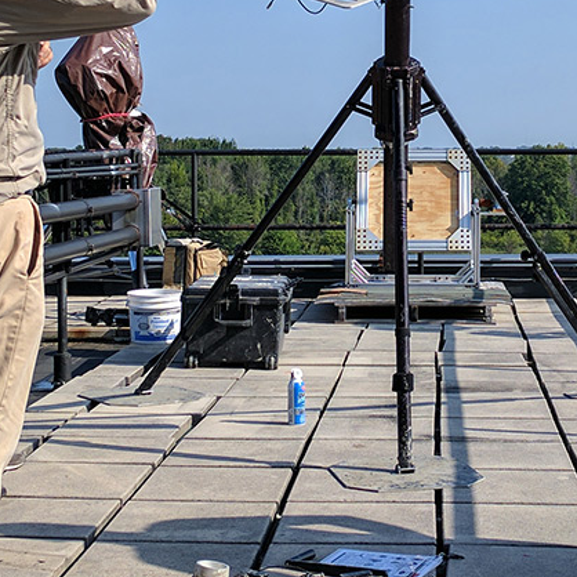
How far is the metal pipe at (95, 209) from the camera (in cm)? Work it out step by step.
Endpoints: (40, 215), (139, 200)
Actual span ≈ 35.3 cm
Span in the image = √((139 − 40)² + (215 − 200)²) = 100 px
Focal length ≈ 1250 px
Distance from the camera = focal length × actual span / span in the image = 1250 × 35.3 / 100 = 441.2 cm
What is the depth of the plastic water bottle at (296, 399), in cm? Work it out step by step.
Endpoints: (296, 367), (297, 425)
Actual span ≈ 20.2 cm
Span in the image = √((297 − 296)² + (425 − 367)²) = 58 px
Distance from the camera = focal length × actual span / span in the image = 1250 × 20.2 / 58 = 435.3 cm
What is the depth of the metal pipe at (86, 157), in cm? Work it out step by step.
Endpoints: (44, 155), (127, 155)
Actual span ≈ 31.7 cm
Span in the image = 127 − 44 = 83 px
Distance from the camera = focal length × actual span / span in the image = 1250 × 31.7 / 83 = 477.4 cm
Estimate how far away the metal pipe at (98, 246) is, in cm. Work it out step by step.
Endpoints: (43, 258), (139, 231)
Actual span ≈ 36.6 cm
Span in the image = √((139 − 43)² + (258 − 231)²) = 100 px
Distance from the camera = focal length × actual span / span in the image = 1250 × 36.6 / 100 = 457.5 cm
